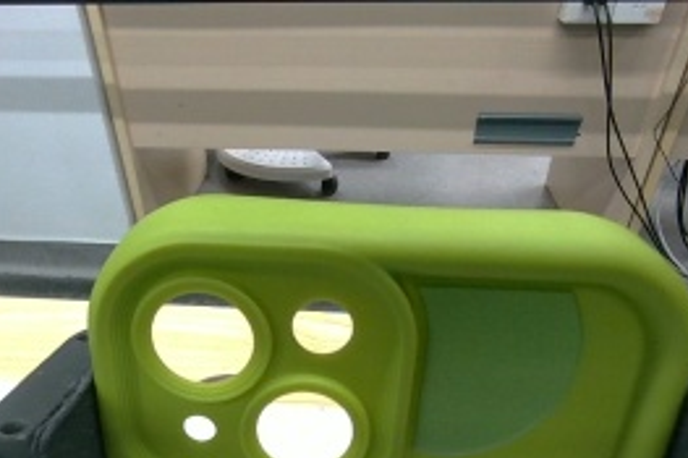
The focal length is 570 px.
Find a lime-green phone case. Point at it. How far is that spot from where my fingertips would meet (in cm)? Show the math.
Where the fingertips would meet: pixel (357, 347), depth: about 11.2 cm
Lime-green phone case: pixel (508, 372), depth: about 6.6 cm
Forward = object depth - fingertip depth = 6.6 - 11.2 = -4.6 cm
Right of the fingertips: about 1.4 cm
Down from the fingertips: about 0.0 cm
Straight-line distance = sqrt(forward^2 + right^2 + down^2) = sqrt((-4.6)^2 + 1.4^2 + 0.0^2) = 4.8 cm
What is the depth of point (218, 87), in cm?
122.4
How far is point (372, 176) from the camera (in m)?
1.94
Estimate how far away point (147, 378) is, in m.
0.07
